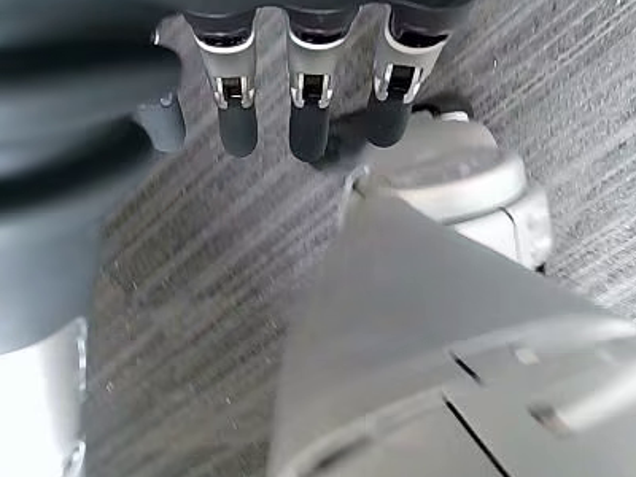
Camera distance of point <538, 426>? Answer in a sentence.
The camera is separated from point <538, 426> by 5 in.

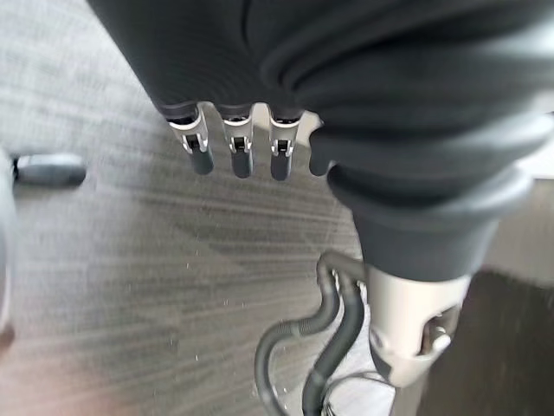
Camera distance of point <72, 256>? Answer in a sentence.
The camera is separated from point <72, 256> by 21 in.

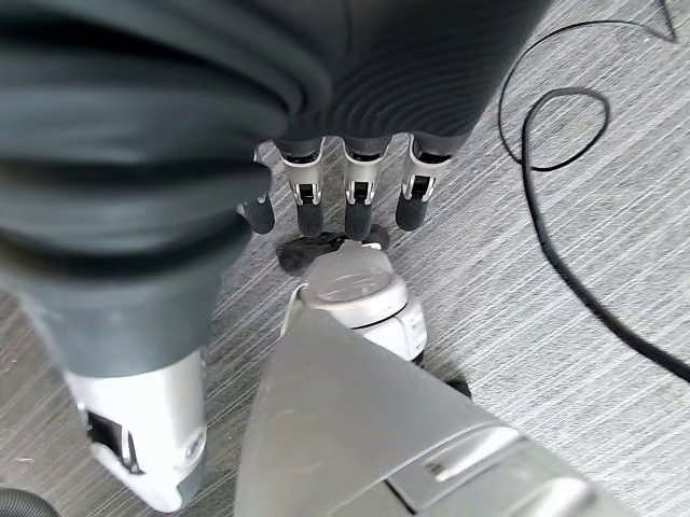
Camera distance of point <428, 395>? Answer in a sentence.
The camera is separated from point <428, 395> by 4 in.

